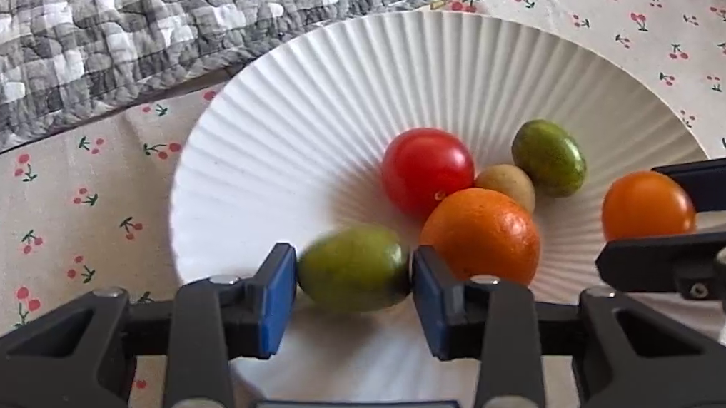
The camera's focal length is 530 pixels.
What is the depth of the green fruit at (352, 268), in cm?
15.3
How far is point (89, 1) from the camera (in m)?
0.271
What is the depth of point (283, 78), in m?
0.234
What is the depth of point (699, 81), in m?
0.288
